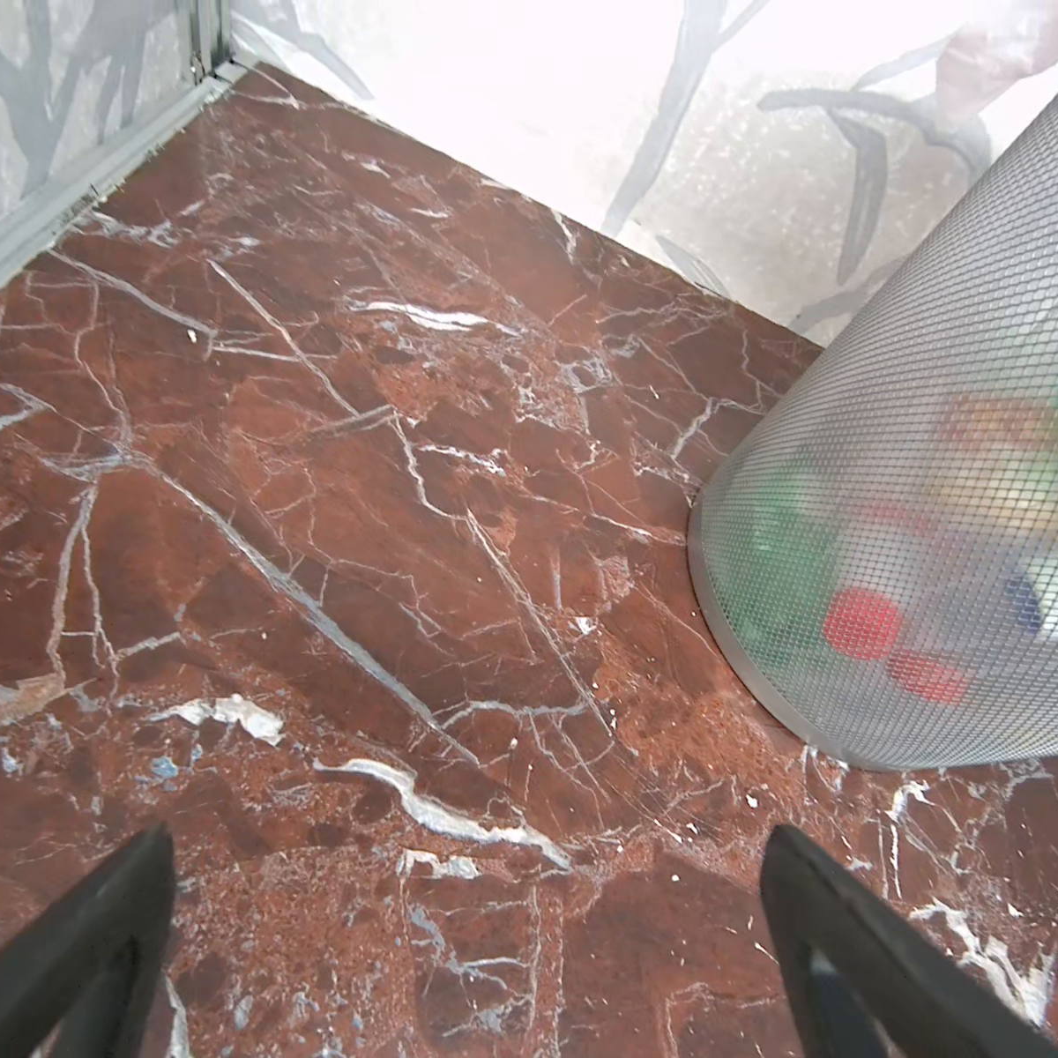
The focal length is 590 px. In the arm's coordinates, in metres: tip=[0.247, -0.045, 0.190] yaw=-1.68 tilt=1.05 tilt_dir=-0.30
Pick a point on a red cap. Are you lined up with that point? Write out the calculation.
Red cap: pixel (860, 629)
Spot straight below the gripper: (322, 901)
Gap right in the image ≈ 0.231 m
Gap up in the image ≈ 0.103 m
Image right, in the arm's axes = (cos(yaw), sin(yaw)) = (cos(-1.68), sin(-1.68)) = (-0.109, -0.994)
Image up, in the arm's axes = (-sin(yaw), cos(yaw)) = (0.994, -0.109)
Move = gap right × image right + gap up × image up = 0.231 × (-0.109, -0.994) + 0.103 × (0.994, -0.109) = (0.077, -0.241) m
Goal = tip + move = (0.247, -0.045) + (0.077, -0.241) = (0.324, -0.286) m
Length of the move = √(0.077² + (-0.241)²) = 0.253 m
Lined up (within 0.02 m)? 0.253 ≥ 0.02, so no
